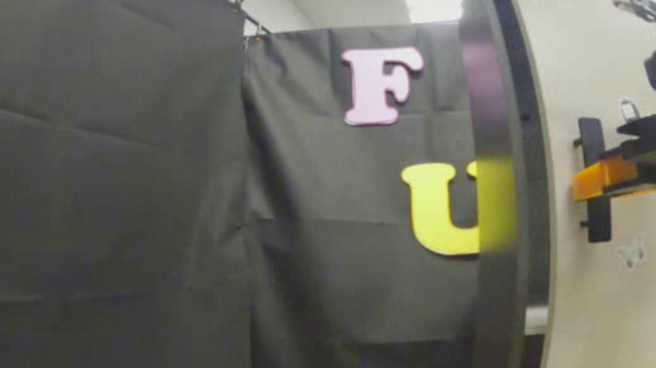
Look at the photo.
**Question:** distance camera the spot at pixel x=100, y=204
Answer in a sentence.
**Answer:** In camera coordinates, the spot at pixel x=100, y=204 has a depth of 765 mm.

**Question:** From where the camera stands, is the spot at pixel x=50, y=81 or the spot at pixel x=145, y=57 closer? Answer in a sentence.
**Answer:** The nearer to the camera, of the spot at pixel x=50, y=81 and the spot at pixel x=145, y=57, is the spot at pixel x=50, y=81.

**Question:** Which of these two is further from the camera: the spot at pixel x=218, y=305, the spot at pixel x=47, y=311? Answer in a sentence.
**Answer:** Between the spot at pixel x=218, y=305 and the spot at pixel x=47, y=311, the one lying at greater depth is the spot at pixel x=218, y=305.

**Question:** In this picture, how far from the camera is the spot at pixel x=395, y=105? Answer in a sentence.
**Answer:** The range from the camera to the spot at pixel x=395, y=105 is 1405 mm.

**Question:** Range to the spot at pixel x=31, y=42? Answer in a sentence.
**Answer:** The spot at pixel x=31, y=42 appears at a camera distance of 617 mm.

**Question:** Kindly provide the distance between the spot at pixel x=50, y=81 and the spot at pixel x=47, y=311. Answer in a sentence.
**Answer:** The actual distance between the spot at pixel x=50, y=81 and the spot at pixel x=47, y=311 is close to 528 mm.

